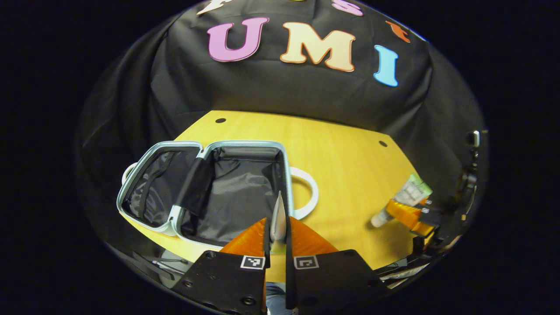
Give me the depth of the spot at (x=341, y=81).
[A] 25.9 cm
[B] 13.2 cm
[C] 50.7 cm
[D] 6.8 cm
[C] 50.7 cm
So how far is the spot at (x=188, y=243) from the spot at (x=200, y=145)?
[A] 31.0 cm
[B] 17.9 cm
[A] 31.0 cm
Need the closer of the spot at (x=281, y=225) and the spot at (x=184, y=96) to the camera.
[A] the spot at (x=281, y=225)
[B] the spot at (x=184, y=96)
[A] the spot at (x=281, y=225)
